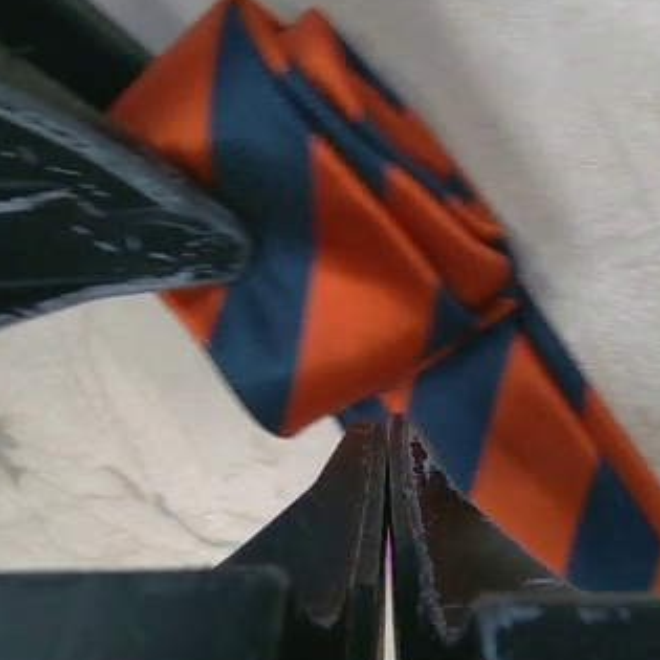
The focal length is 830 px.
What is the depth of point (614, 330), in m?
0.173
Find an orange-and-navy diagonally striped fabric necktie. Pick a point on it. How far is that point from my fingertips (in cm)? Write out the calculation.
Where the fingertips would meet: pixel (388, 434), depth: about 14.9 cm
Orange-and-navy diagonally striped fabric necktie: pixel (382, 302), depth: about 15.5 cm
Ahead = object depth - fingertip depth = 15.5 - 14.9 = 0.6 cm
Right of the fingertips: about -0.1 cm
Down from the fingertips: about -2.4 cm
Distance = sqrt(ahead^2 + right^2 + down^2) = sqrt(0.6^2 + (-0.1)^2 + (-2.4)^2) = 2.5 cm
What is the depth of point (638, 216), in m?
0.166
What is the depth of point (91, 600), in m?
0.033
